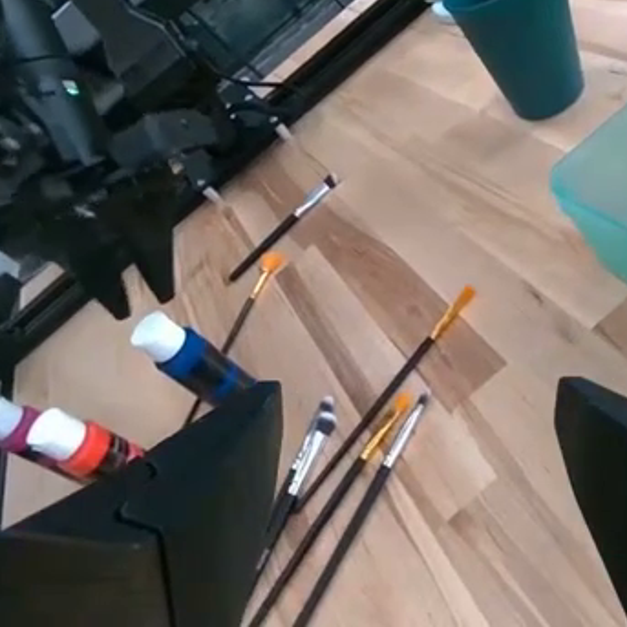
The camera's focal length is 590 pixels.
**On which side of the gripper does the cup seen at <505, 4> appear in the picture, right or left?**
Right

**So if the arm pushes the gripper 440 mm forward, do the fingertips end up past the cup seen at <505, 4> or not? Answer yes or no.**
Yes

